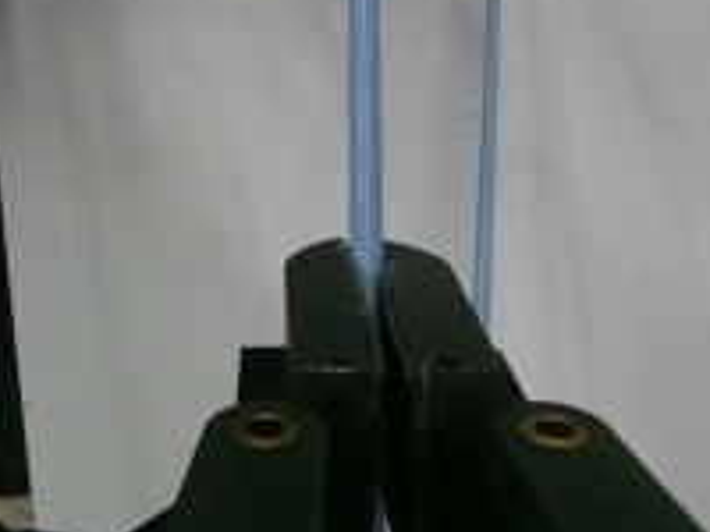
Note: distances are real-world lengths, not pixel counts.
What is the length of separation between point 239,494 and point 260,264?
178 millimetres

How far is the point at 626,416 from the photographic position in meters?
0.205

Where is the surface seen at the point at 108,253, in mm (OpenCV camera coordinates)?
(-80, -4, 245)

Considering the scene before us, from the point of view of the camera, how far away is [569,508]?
6.2 cm

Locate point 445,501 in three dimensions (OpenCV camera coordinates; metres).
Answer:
(0.009, 0.024, 0.078)

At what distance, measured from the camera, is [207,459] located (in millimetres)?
66

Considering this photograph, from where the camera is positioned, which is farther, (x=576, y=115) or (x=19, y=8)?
(x=19, y=8)

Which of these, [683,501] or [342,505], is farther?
[683,501]

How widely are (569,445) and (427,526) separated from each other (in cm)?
1.8

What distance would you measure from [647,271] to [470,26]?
108mm

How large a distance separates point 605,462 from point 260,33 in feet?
0.807

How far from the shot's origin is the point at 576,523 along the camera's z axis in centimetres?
6.0

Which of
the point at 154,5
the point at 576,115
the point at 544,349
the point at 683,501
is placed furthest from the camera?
the point at 154,5

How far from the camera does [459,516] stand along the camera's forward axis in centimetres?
7.8

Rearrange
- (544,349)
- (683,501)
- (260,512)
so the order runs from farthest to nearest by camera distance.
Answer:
(544,349), (683,501), (260,512)

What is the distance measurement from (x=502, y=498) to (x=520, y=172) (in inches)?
7.33

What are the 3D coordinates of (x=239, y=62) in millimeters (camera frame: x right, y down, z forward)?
(-42, -74, 278)

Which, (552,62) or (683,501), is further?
(552,62)

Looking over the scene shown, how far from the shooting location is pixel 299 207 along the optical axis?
0.246m

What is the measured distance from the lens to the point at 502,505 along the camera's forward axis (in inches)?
2.65

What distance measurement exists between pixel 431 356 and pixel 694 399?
5.91 inches

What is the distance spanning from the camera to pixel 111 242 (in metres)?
0.247

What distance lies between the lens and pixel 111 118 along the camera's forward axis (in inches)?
10.72
